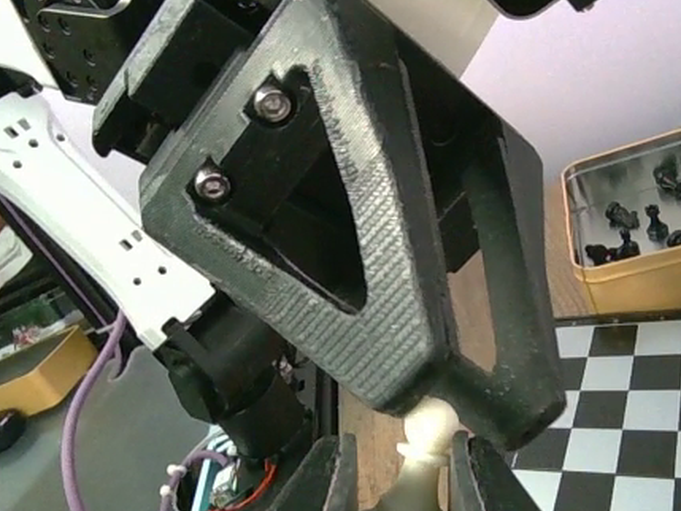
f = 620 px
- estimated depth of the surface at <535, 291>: 0.11 meters
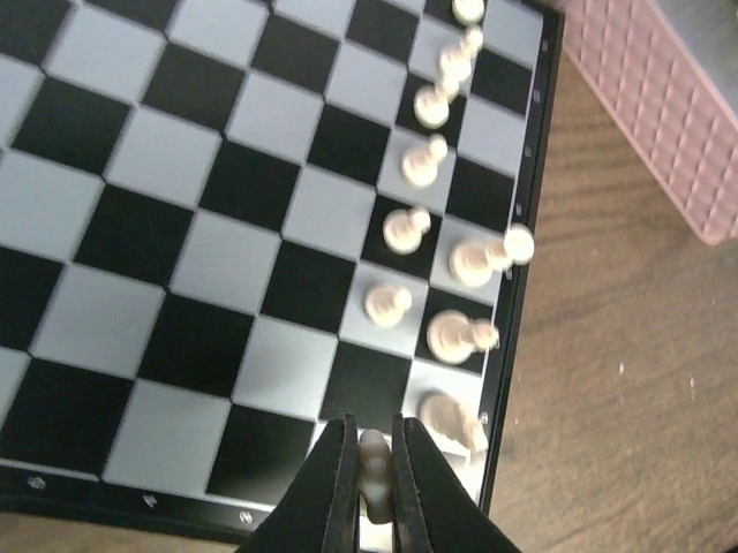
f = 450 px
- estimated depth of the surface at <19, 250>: 0.15 meters
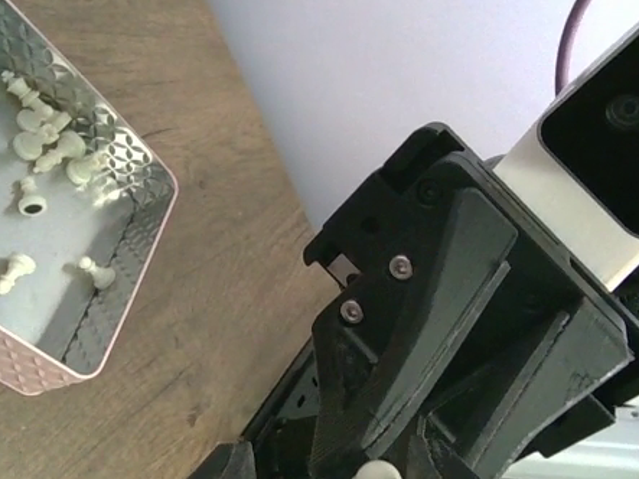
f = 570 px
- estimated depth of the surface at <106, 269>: 0.37 meters
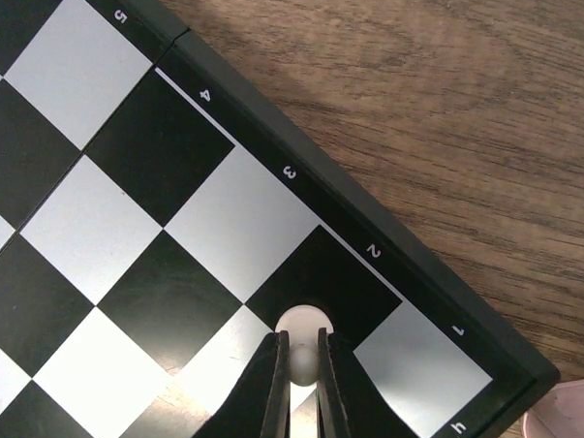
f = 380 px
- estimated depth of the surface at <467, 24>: 0.11 meters
